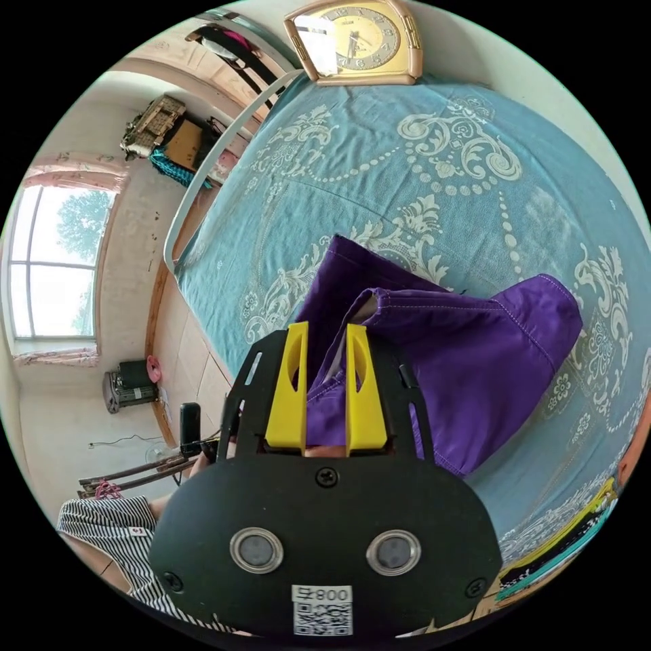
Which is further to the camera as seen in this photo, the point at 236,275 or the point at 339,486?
the point at 236,275

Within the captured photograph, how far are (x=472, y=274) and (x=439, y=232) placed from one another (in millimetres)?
80

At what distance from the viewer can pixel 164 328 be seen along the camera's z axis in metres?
2.39

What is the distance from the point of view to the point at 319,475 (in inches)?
1.80

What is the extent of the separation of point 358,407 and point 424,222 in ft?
0.96

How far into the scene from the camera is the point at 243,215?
41.7 centimetres

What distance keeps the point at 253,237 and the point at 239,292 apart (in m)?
0.14

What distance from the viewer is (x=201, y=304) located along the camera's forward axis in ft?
1.69

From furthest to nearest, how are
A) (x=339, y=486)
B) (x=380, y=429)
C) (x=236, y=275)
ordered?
1. (x=236, y=275)
2. (x=380, y=429)
3. (x=339, y=486)

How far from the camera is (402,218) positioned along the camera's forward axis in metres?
0.25

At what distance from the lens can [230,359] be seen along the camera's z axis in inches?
17.77

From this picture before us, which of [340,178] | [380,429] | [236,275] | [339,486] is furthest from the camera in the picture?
[236,275]

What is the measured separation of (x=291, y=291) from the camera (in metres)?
0.35

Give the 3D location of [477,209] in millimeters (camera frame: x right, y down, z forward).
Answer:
(231, -189, 200)

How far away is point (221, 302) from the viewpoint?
46.4 centimetres

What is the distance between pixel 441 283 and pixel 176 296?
298.1 cm

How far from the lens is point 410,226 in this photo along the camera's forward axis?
0.819 feet

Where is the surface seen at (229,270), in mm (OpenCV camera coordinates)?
(-257, -160, 441)

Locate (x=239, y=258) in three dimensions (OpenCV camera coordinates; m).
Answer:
(-0.220, -0.184, 0.421)

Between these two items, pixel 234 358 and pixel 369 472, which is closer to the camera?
pixel 369 472

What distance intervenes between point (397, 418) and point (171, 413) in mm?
3973

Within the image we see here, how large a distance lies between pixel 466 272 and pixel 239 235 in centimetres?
50.3

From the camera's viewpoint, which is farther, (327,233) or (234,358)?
(234,358)
